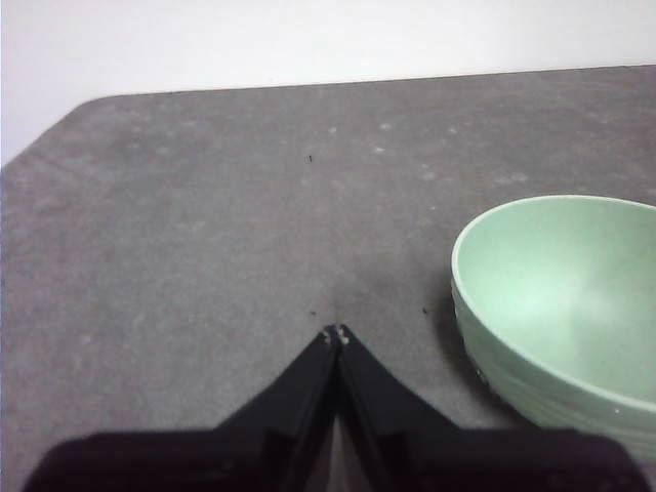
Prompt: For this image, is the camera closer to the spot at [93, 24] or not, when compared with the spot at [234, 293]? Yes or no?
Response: No

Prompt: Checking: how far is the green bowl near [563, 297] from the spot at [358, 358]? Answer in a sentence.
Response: The straight-line distance between the green bowl near [563, 297] and the spot at [358, 358] is 8.9 inches.

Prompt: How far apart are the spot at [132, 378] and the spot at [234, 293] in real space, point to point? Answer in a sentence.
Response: Measured point to point, the spot at [132, 378] and the spot at [234, 293] are 3.4 inches apart.

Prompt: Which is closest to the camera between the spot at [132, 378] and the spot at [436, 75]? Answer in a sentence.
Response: Out of the spot at [132, 378] and the spot at [436, 75], closest to the camera is the spot at [132, 378].

